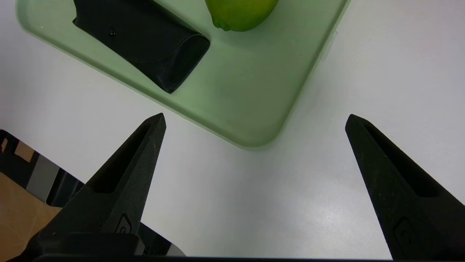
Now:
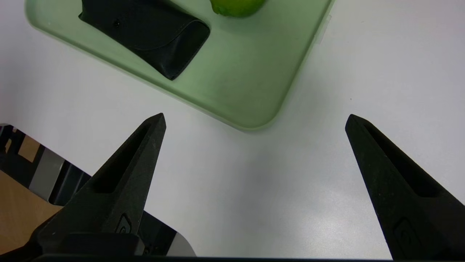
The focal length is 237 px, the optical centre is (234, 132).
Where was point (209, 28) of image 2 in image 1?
[209, 40]
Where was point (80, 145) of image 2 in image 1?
[77, 154]
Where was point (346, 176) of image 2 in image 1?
[347, 199]
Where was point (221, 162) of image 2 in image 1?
[219, 179]
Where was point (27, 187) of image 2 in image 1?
[25, 187]
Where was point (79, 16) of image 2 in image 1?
[73, 21]
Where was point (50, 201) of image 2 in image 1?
[47, 202]
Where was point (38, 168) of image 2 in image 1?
[35, 169]
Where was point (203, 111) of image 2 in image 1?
[202, 126]
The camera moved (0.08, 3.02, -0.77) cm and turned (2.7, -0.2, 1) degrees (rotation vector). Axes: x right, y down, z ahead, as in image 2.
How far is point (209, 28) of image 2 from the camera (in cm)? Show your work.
In image 1: (209, 40)
Lens distortion: small
Without the rotation = (209, 40) rotated by (-2.7, 0.2, -1) degrees = (209, 53)
Disparity in y = 53 − 28 = 25 px
Pixels from centre = 53 − 132 = -79 px
Depth = (focal length × move down − pixels from centre × move ahead) / disparity = (237 × 3.02 − (-79) × (-0.77)) / 25 = (715.74 − 60.83) / 25 = 654.91 / 25 = 26.2 cm
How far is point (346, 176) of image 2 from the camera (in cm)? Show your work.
In image 1: (347, 199)
Lens distortion: small
Without the rotation = (347, 199) rotated by (-2.7, 0.2, -1) degrees = (351, 209)
Disparity in y = 209 − 176 = 33 px
Pixels from centre = 209 − 132 = 77 px
Depth = (focal length × move down − pixels from centre × move ahead) / disparity = (237 × 3.02 − 77 × (-0.77)) / 33 = (715.74 − (-59.29)) / 33 = 775.03 / 33 = 23.5 cm
